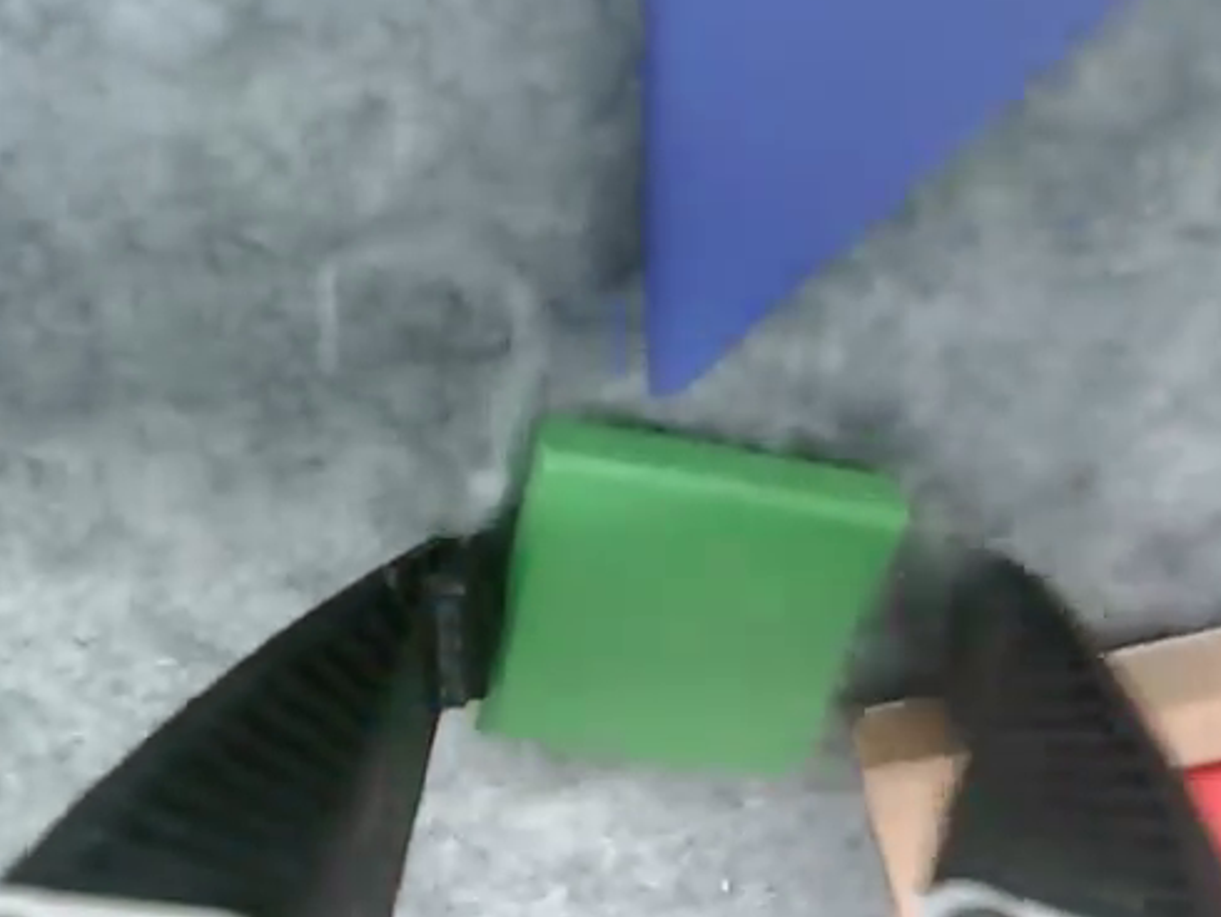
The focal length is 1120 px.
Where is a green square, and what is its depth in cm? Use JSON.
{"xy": [691, 579], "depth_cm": 10.6}
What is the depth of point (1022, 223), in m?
0.100
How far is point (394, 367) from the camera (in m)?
0.106
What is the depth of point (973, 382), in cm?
10.7
